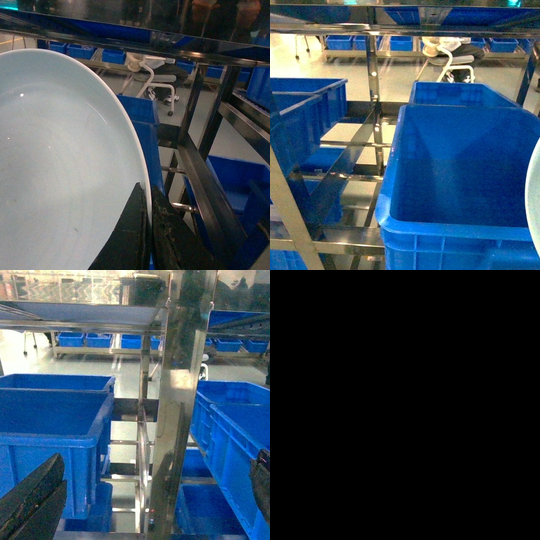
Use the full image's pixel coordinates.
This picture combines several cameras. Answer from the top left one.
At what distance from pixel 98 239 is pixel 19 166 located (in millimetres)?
64

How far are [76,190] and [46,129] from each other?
0.133ft

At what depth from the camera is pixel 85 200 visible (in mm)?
116

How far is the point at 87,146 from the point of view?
120 millimetres

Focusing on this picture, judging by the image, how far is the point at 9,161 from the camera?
0.133 meters

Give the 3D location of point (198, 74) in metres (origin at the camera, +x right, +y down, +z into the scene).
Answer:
(0.256, -0.246, 0.934)

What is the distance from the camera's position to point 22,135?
0.438 ft

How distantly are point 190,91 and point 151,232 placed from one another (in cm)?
93.0

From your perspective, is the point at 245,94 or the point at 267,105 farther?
the point at 245,94

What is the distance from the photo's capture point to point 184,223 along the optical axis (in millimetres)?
75

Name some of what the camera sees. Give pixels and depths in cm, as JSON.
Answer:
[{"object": "blue tray", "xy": [150, 148], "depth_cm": 45.8}]

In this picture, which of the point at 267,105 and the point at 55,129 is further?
the point at 267,105

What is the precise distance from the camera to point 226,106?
0.871 metres

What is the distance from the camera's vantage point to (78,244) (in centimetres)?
11.0

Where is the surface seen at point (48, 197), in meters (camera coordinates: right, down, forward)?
(-0.048, 0.035, 0.121)

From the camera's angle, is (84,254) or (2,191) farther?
(2,191)

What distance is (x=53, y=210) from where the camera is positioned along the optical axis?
4.67 inches
